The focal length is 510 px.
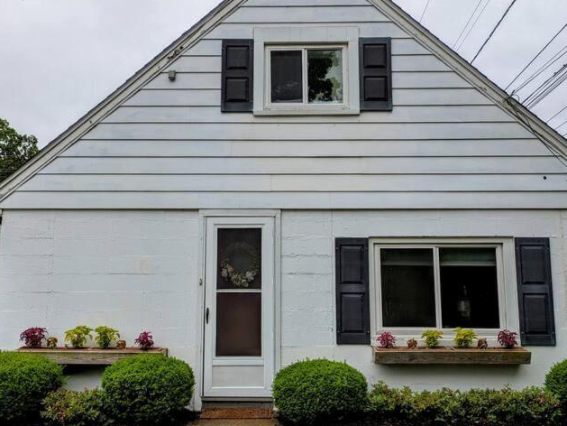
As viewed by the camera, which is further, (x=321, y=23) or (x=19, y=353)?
(x=321, y=23)

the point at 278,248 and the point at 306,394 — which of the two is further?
the point at 278,248

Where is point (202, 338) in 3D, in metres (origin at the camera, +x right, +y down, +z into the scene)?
(-0.98, 1.51, 6.11)

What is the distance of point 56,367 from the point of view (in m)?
5.70

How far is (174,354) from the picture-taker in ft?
20.0

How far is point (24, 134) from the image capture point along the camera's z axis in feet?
118

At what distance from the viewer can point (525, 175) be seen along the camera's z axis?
6.41 m

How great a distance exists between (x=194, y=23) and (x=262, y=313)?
3870mm

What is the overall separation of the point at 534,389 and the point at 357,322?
6.86ft

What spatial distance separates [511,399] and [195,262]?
154 inches

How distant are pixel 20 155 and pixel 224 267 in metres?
33.9

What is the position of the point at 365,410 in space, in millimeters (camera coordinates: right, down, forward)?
(885, 2126, 5468)

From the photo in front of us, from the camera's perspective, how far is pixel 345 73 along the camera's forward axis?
22.0 ft

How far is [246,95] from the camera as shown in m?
6.58

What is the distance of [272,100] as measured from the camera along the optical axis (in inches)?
263

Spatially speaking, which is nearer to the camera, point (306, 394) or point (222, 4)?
point (306, 394)

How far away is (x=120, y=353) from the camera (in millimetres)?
5816

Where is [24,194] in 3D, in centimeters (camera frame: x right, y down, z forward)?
(-327, -23, 637)

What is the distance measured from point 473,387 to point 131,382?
395cm

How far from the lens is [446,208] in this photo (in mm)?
6352

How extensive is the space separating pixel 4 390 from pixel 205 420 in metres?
2.12
